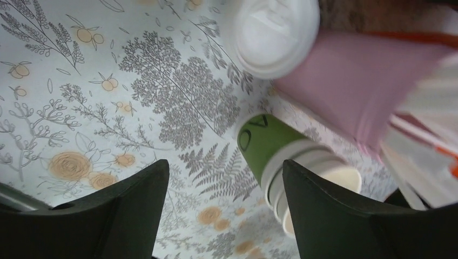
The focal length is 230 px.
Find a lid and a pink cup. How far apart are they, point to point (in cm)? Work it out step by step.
Lid: at (271, 28), depth ≈ 22.3 cm
Pink cup: at (358, 73), depth ≈ 19.4 cm
Gap across the image ≈ 8.5 cm
Depth gap = 22.3 - 19.4 = 2.9 cm
Total distance = √(gap across the image² + depth gap²) = √(8.5² + 2.9²) = 9.0 cm
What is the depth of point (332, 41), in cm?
23.0
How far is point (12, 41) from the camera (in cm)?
18.7
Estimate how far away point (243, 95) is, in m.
0.294
